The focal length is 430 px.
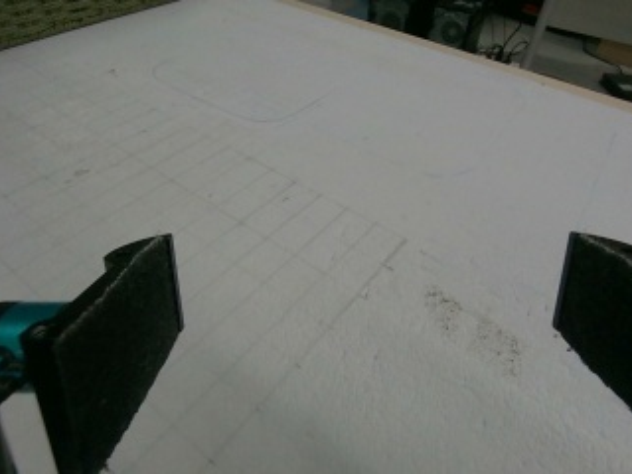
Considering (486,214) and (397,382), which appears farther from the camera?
(486,214)

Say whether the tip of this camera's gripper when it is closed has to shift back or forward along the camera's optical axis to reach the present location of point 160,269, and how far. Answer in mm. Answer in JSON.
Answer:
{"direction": "back", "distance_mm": 24}

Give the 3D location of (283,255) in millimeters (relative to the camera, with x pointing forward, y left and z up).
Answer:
(222, 17, -10)

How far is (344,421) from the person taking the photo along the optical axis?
163mm

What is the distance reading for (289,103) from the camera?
337 mm

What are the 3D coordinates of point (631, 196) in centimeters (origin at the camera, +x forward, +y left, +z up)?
(27.2, -20.3, 2.6)

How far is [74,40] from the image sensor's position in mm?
405

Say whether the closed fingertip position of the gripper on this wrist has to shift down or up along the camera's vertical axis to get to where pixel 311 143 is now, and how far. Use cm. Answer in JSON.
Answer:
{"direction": "up", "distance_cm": 7.1}

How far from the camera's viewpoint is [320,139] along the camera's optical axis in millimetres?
302

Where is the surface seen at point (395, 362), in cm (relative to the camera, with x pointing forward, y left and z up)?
(18.1, -3.4, -5.3)

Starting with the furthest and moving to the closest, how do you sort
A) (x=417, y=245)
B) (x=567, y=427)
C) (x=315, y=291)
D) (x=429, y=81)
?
(x=429, y=81), (x=417, y=245), (x=315, y=291), (x=567, y=427)

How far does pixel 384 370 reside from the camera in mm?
179

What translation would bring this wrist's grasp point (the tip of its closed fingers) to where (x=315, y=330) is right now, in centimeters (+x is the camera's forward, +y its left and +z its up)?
(7.9, 1.1, -3.5)

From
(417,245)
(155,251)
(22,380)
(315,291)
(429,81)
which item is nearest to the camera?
(22,380)

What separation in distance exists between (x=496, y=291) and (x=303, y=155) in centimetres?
14.8

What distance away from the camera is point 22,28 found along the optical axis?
386 millimetres

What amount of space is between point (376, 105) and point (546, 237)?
0.166 m

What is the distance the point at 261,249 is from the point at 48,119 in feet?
0.662

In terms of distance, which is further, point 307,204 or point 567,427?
point 307,204

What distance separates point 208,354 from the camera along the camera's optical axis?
0.180 metres

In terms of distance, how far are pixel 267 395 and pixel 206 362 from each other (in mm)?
30

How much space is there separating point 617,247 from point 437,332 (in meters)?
0.117

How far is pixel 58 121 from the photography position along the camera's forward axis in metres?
0.303

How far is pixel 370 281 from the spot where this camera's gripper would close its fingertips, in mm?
102

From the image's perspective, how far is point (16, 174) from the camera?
25.9 centimetres

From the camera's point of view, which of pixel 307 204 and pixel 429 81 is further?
pixel 429 81

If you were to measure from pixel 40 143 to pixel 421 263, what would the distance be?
0.839 feet
